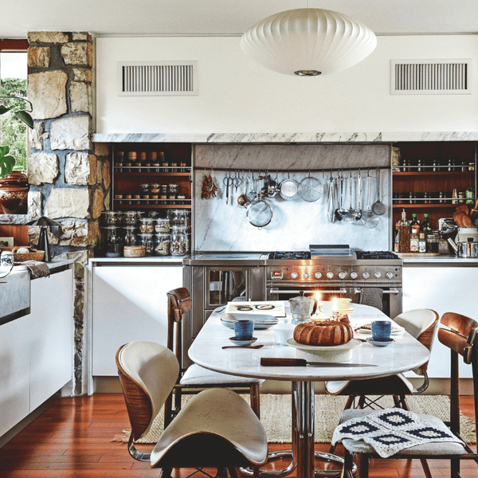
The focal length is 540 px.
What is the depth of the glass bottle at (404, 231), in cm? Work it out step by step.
Edges: (404, 209), (404, 252)
True span ~ 36.7 cm
Span in pixels = 252 - 209 = 43 px
Depth = focal length * true span / span in pixels = 540 * 36.7 / 43 = 460.9 cm
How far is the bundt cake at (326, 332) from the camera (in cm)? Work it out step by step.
Edges: (293, 339), (352, 328)
True span ~ 21.3 cm
Span in pixels = sqrt((352 - 293)**2 + (339 - 328)**2) = 60 px
Depth = focal length * true span / span in pixels = 540 * 21.3 / 60 = 191.7 cm
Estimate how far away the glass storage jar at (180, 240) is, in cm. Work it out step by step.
Edges: (180, 225), (180, 255)
True span ~ 25.2 cm
Span in pixels = 255 - 225 = 30 px
Depth = focal length * true span / span in pixels = 540 * 25.2 / 30 = 453.6 cm
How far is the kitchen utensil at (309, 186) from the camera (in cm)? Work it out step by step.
Edges: (301, 180), (319, 197)
True span ~ 21.6 cm
Span in pixels = sqrt((319 - 301)**2 + (197 - 180)**2) = 25 px
Depth = focal length * true span / span in pixels = 540 * 21.6 / 25 = 466.6 cm
